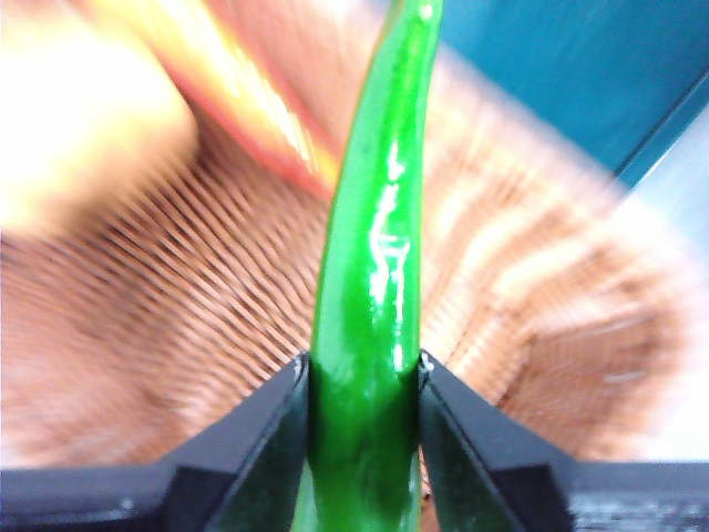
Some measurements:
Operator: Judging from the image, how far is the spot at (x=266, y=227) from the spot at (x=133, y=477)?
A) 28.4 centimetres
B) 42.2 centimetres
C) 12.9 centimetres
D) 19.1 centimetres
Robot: D
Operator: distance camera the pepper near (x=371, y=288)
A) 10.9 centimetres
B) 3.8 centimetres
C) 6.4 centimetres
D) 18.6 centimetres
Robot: A
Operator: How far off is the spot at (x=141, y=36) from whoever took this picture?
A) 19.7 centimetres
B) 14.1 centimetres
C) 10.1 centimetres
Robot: A
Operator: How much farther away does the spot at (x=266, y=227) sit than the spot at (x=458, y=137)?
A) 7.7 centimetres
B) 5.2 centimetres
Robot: B
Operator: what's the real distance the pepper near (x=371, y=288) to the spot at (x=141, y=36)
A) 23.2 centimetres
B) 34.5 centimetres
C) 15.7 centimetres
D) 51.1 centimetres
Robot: C
